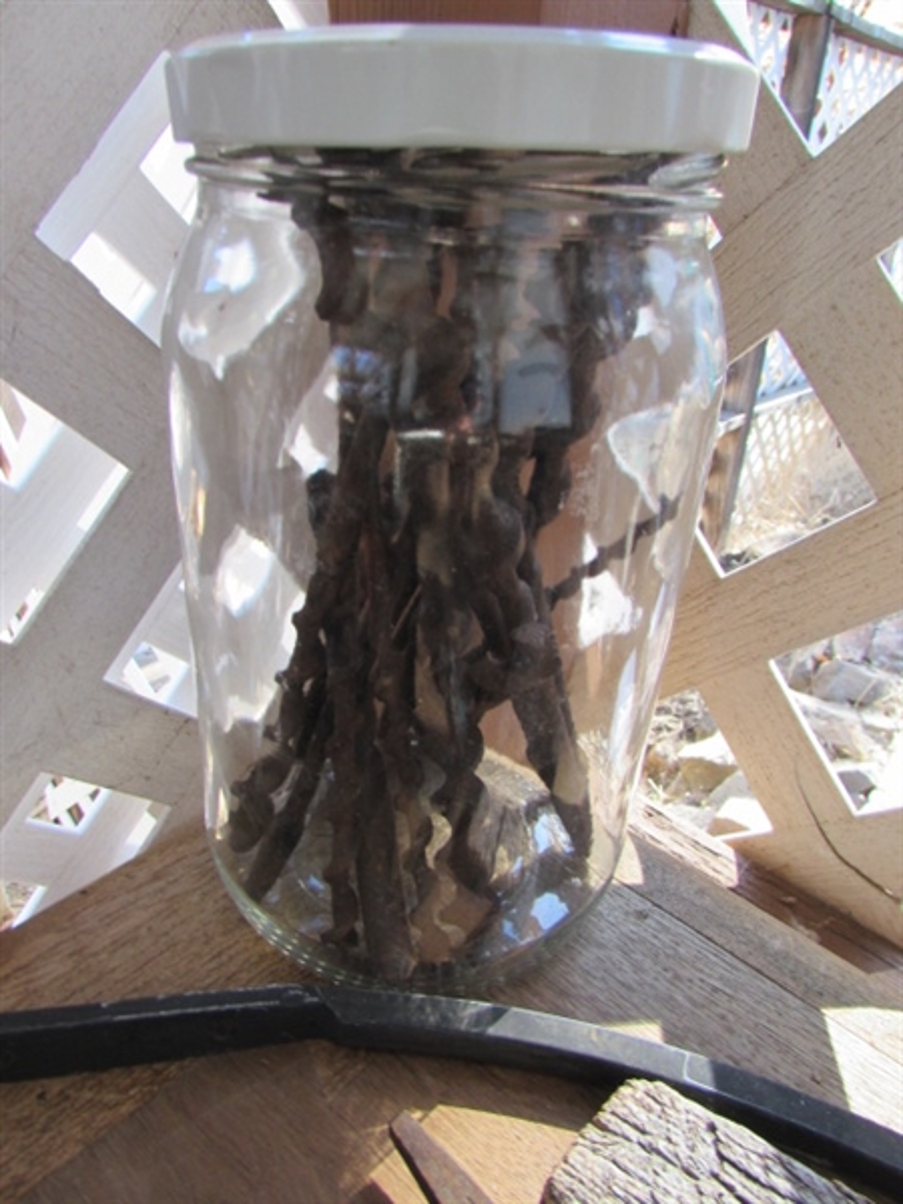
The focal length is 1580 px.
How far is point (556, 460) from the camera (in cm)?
27.3
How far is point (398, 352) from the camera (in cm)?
26.1
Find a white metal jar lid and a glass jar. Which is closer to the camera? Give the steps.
White metal jar lid: pixel (460, 89), depth ≈ 22.4 cm
Glass jar: pixel (438, 468), depth ≈ 26.6 cm
Comparison: 22.4 < 26.6
Closer: white metal jar lid
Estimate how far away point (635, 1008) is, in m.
0.312
